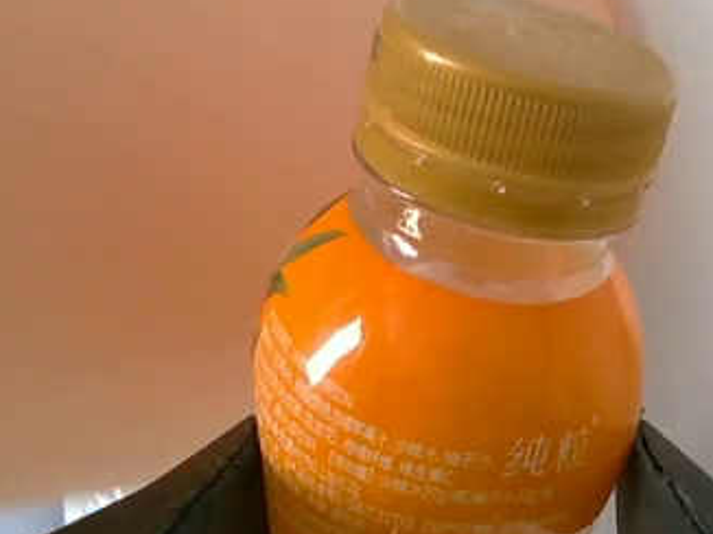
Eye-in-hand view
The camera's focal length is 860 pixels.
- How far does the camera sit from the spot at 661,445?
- roughly 4.8 inches
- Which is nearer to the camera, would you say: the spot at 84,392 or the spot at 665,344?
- the spot at 84,392
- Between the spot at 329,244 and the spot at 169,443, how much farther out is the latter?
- roughly 3.2 inches
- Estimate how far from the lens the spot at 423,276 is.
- roughly 4.1 inches
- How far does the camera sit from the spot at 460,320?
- roughly 4.0 inches
